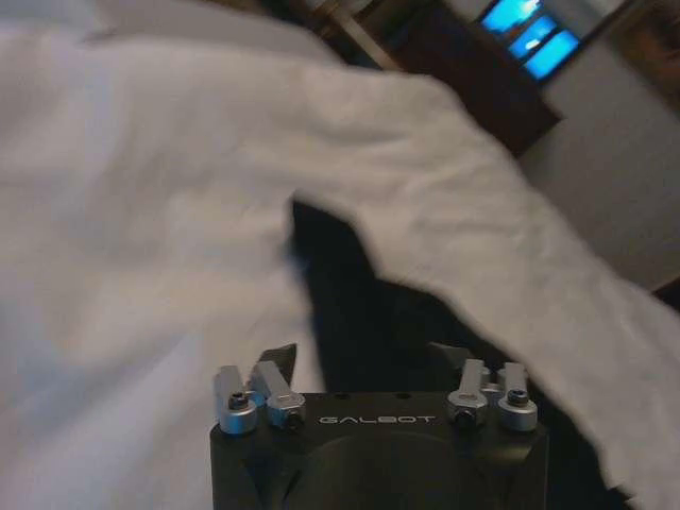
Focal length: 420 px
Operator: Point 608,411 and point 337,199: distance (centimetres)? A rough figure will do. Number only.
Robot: 48
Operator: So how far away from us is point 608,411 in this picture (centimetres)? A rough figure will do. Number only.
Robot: 57
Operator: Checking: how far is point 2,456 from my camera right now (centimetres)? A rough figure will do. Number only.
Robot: 16
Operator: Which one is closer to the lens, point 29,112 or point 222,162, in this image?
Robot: point 29,112
